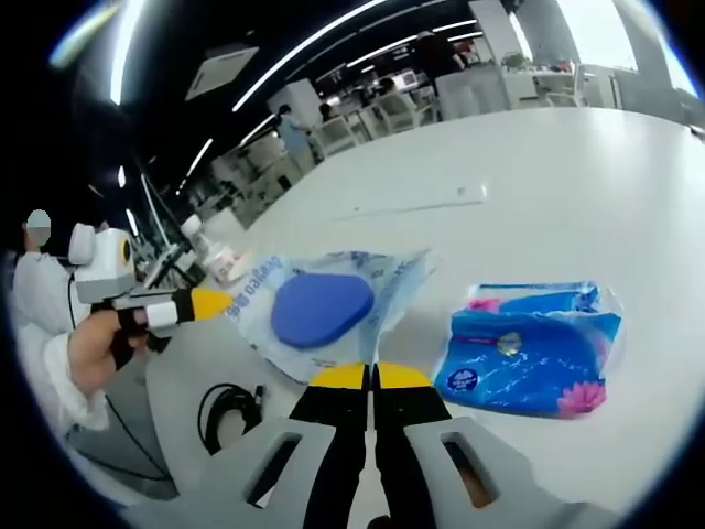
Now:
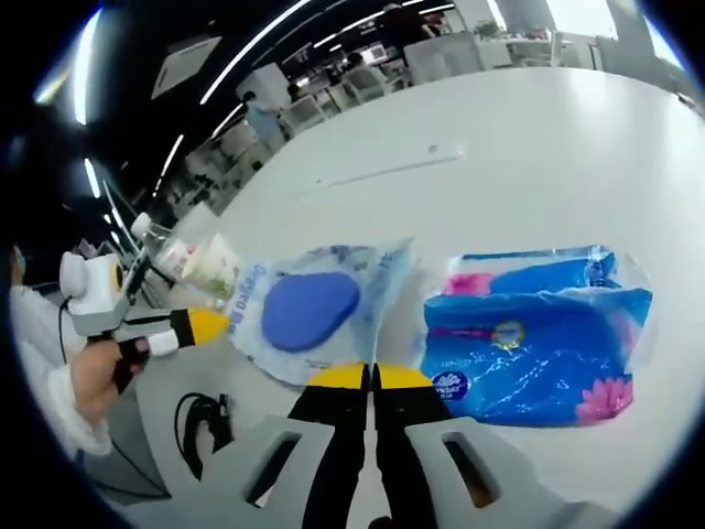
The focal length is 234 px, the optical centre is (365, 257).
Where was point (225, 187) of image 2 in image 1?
[249, 197]
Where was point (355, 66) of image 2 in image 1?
[386, 92]
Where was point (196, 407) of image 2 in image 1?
[225, 397]
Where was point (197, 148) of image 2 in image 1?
[225, 154]
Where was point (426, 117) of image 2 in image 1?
[456, 156]
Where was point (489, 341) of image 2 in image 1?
[495, 347]
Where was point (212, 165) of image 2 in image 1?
[237, 173]
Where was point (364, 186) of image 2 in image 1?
[399, 218]
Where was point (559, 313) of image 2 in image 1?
[548, 329]
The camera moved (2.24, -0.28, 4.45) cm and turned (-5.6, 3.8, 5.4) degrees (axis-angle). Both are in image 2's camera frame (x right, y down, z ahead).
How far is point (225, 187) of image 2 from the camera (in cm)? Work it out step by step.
In image 1: (249, 197)
Lens distortion: too large to triangulate
Depth ≈ 402.8 cm
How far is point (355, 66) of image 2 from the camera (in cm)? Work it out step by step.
In image 1: (386, 92)
Lens distortion: too large to triangulate
Depth ≈ 190.1 cm
